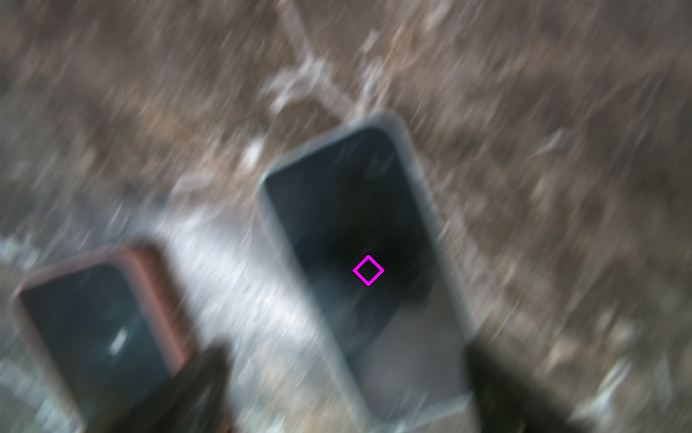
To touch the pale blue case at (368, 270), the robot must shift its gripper 0.5 in to the right, 0.3 in up and 1.5 in forward.
